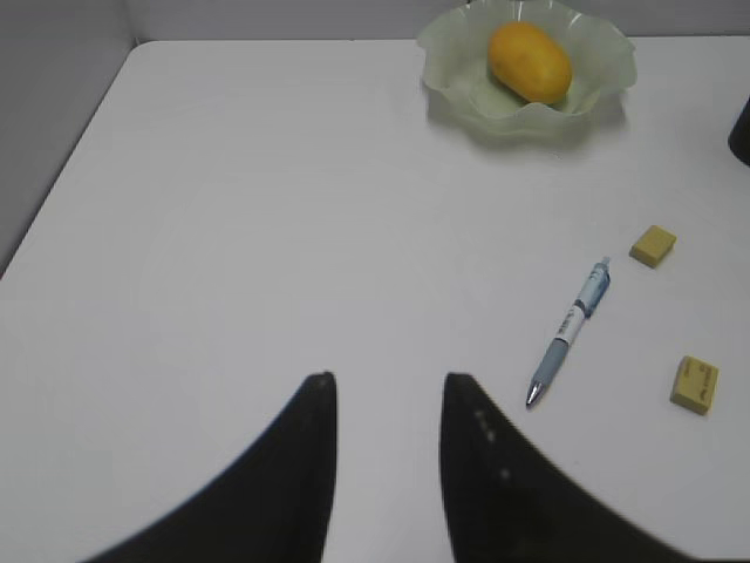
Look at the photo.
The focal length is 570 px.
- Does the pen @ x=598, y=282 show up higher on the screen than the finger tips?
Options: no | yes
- yes
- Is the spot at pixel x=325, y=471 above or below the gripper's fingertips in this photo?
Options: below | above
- below
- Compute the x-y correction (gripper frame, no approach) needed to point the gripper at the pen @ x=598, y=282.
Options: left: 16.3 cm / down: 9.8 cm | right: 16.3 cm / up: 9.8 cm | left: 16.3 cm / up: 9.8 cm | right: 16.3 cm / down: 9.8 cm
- right: 16.3 cm / down: 9.8 cm
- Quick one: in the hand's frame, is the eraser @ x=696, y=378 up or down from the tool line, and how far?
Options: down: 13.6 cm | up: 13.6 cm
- down: 13.6 cm
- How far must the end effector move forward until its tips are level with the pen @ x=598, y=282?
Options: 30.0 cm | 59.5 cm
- 30.0 cm
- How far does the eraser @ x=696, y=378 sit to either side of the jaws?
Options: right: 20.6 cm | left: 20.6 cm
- right: 20.6 cm
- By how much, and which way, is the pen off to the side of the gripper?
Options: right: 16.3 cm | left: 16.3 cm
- right: 16.3 cm
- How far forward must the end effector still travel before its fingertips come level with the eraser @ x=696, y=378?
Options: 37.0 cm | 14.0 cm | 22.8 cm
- 22.8 cm
